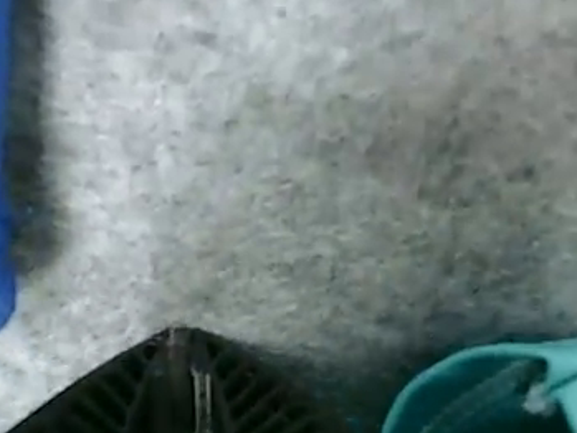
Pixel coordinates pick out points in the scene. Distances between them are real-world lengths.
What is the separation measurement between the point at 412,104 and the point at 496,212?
0.017m

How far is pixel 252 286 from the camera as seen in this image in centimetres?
9.2

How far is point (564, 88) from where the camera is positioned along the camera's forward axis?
0.240ft

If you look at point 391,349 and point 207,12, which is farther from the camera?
point 391,349

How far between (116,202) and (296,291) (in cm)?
2.5

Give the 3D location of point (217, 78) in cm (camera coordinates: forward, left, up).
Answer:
(7.4, 0.7, 1.4)

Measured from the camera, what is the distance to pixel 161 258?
0.294 ft

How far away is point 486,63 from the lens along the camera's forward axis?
0.072m

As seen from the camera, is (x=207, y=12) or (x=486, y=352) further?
(x=486, y=352)

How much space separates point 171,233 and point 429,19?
3.7cm

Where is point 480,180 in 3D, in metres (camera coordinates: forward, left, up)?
(0.081, -0.020, 0.004)

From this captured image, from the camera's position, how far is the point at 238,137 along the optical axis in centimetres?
7.8

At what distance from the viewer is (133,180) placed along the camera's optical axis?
82 mm

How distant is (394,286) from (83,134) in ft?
0.133

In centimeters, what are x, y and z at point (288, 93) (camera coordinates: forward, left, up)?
(7.5, 0.0, 1.2)

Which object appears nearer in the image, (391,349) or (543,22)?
(543,22)

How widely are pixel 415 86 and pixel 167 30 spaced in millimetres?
24

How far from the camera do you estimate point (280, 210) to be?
8.4cm

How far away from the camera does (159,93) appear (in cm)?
7.5

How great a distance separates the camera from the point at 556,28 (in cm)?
6.9
